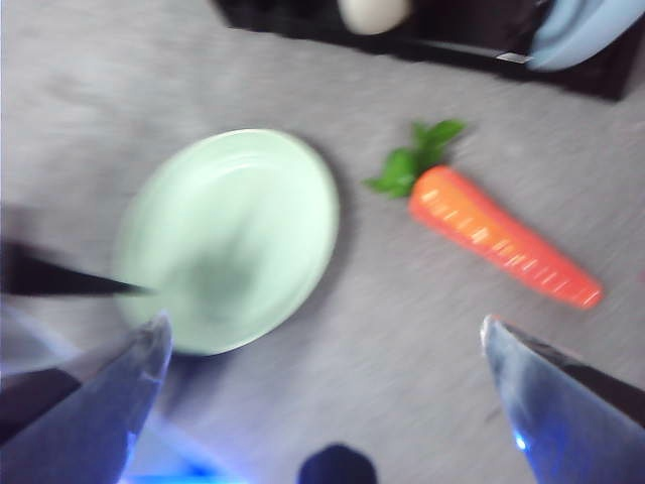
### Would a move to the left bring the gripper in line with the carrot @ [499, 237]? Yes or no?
no

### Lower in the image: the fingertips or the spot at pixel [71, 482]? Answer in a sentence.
In the image, the spot at pixel [71, 482] appears lower than the fingertips.

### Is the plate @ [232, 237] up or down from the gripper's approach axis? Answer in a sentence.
To aim directly at the plate @ [232, 237], the end effector must shift, in its own frame, down.

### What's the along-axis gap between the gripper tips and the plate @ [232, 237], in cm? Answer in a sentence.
The gripper's remaining advance to be level with the plate @ [232, 237] is 26.2 centimeters.

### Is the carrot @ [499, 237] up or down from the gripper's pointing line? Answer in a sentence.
In the end effector's frame, pointing straight at the carrot @ [499, 237] requires the gripper to move down.

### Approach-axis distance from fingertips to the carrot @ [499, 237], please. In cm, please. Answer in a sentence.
The remaining forward travel before the fingers are even with the carrot @ [499, 237] is 17.2 centimeters.

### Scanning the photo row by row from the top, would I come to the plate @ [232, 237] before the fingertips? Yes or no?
Yes.

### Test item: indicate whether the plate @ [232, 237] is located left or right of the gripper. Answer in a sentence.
To line up with the plate @ [232, 237], the gripper must shift left.

